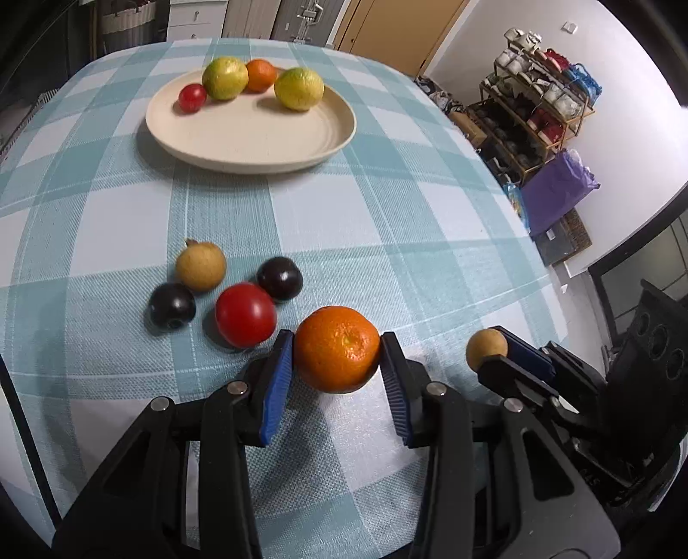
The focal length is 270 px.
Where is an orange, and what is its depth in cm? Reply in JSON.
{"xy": [336, 348], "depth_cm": 10.4}
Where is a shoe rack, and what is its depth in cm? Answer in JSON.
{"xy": [537, 111], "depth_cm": 99.3}
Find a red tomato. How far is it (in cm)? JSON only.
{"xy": [244, 314], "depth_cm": 11.4}
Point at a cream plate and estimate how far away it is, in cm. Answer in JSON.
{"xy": [258, 133], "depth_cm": 20.9}
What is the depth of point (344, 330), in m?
0.11
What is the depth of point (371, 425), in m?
0.13
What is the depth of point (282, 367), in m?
0.09
